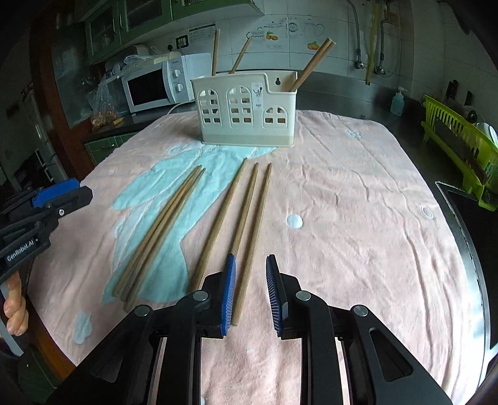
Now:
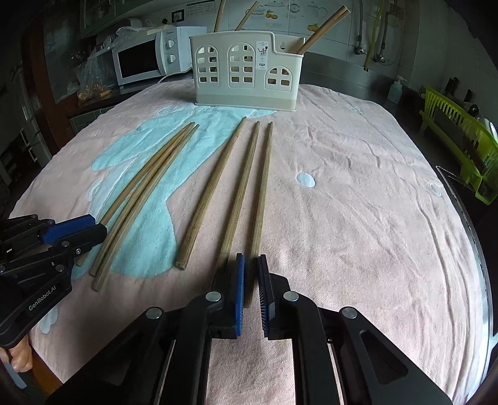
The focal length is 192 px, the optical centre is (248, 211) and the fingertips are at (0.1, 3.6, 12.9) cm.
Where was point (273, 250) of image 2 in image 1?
[260, 284]
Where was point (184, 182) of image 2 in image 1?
[194, 226]
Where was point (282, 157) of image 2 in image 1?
[276, 200]
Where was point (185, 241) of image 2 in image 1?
[195, 276]
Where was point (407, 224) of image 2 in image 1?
[388, 254]
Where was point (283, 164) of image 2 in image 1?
[276, 208]
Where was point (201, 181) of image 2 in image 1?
[207, 226]
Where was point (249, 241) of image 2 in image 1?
[240, 277]
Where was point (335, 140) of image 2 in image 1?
[327, 176]
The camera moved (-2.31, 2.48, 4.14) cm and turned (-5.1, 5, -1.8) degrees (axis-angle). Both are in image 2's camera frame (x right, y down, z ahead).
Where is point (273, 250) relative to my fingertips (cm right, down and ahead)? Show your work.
Match in image 1: (260, 284)
Lens distortion: small
Without the rotation = (260, 284) rotated by (5.1, -5, 1.8) degrees = (241, 265)
Shift in x = 241 − 273 = -32 px
Pixels from centre = 241 − 248 = -7 px
Depth = (focal length × move right − pixels from centre × move ahead) ÷ shift = (192 × (-2.31) − (-7) × 4.14) ÷ (-32) = (-443.52 − (-28.98)) ÷ (-32) = -414.54 ÷ (-32) = 13.0 cm
Right of the camera = (x − centre x) × depth ÷ focal length = (273 − 248) × 13.0 ÷ 192 = 1.7 cm
Down from the camera = (y − centre y) × depth ÷ focal length = (250 − 211) × 13.0 ÷ 192 = 2.6 cm
From the fingertips = (right, down, depth) − fingertips = (1.7, 2.6, 13.0) − (0.1, 3.6, 12.9) = (1.6, -1.0, 0.1) cm
Is that point where the fingertips would close? yes
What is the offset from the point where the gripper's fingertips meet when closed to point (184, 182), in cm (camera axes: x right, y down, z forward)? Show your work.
Match in image 1: (194, 226)
Lens distortion: too large to triangulate
Depth ≈ 18.1 cm
Right of the camera ≈ -6.3 cm
Down from the camera ≈ -2.9 cm
From the fingertips = (right, down, depth) − fingertips = (-6.3, -2.9, 18.1) − (0.1, 3.6, 12.9) = (-6.4, -6.5, 5.2) cm
Is that point where the fingertips would close? no
